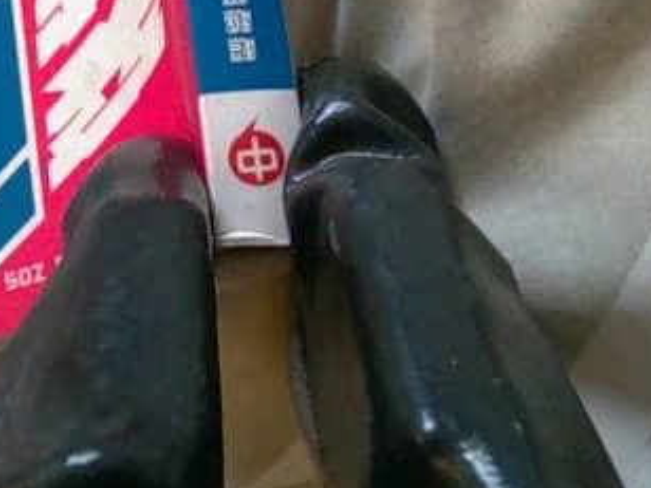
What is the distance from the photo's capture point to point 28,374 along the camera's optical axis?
0.060 meters

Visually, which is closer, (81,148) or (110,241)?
(110,241)

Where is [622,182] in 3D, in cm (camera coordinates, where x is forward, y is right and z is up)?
(8.6, 2.9, 0.6)

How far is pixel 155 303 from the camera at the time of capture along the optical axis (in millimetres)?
62

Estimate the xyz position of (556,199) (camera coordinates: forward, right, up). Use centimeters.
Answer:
(8.9, 2.3, 0.5)

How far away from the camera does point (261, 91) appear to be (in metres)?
0.097

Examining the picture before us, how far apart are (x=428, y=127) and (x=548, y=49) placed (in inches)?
0.56

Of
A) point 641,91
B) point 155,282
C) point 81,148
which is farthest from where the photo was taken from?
point 81,148

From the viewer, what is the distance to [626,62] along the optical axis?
8.5 cm

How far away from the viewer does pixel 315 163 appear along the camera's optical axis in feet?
0.289

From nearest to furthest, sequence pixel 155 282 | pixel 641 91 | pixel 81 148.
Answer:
pixel 155 282
pixel 641 91
pixel 81 148

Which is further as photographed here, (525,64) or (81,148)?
(81,148)

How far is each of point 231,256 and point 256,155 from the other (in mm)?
12

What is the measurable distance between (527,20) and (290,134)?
1.13 inches

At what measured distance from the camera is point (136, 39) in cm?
11.0

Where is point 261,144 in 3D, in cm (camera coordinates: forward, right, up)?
(9.6, -0.8, 1.1)

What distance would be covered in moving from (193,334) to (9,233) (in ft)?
0.235

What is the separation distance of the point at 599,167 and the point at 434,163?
16 mm

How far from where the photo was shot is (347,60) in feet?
0.321

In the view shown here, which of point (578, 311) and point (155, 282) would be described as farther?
point (578, 311)

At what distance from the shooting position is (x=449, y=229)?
0.256ft

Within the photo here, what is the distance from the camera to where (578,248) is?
88 mm

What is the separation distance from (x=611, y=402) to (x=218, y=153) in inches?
1.94
